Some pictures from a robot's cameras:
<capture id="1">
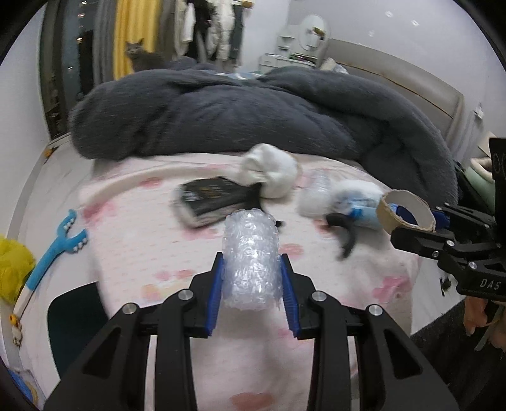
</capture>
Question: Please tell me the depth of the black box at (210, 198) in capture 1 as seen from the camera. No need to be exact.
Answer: around 183 millimeters

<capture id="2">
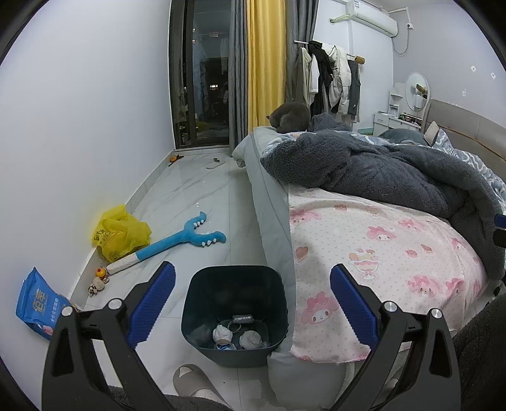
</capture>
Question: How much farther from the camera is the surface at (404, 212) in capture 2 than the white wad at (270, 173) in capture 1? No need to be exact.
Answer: 177 millimeters

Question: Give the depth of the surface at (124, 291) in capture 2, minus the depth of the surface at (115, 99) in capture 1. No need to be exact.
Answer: 478 millimeters

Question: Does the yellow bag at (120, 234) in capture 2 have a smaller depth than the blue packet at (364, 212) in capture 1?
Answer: no

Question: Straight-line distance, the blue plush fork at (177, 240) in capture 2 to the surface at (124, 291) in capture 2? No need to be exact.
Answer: around 378 millimeters

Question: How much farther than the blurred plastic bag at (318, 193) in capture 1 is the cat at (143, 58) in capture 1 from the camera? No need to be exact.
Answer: around 461 millimeters

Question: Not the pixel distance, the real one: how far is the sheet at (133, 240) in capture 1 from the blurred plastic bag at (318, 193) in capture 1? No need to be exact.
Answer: around 198 millimeters

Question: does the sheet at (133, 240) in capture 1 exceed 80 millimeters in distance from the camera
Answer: yes

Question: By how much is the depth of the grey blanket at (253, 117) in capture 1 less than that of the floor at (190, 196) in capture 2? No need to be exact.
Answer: 1084 millimeters

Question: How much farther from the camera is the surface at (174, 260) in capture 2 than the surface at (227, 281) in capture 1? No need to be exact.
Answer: 761 millimeters

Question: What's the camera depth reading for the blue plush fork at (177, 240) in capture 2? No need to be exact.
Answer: around 928 millimeters

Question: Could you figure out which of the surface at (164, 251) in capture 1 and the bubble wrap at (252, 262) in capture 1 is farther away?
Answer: the surface at (164, 251) in capture 1

